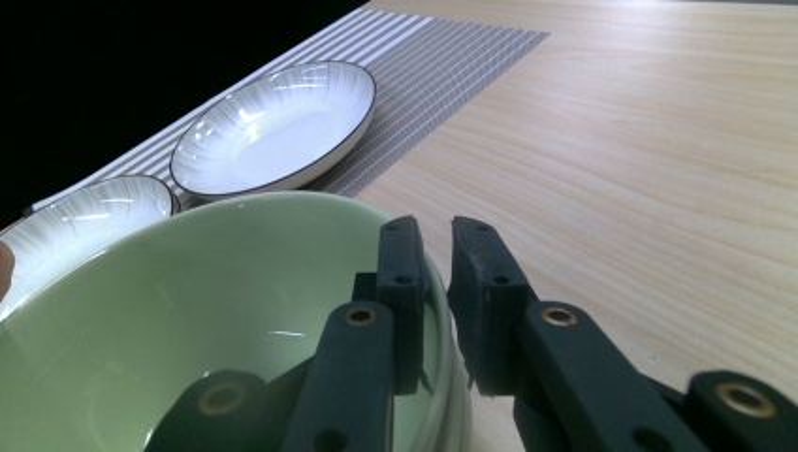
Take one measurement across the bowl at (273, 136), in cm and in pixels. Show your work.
True size ≈ 17.4 cm
Edge pixels: (177, 183), (374, 84)
Apparent size = √((374 − 177)² + (183 − 84)²) = 220 px
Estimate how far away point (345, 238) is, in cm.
16.3
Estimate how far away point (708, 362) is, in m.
0.16
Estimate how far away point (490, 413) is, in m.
0.17
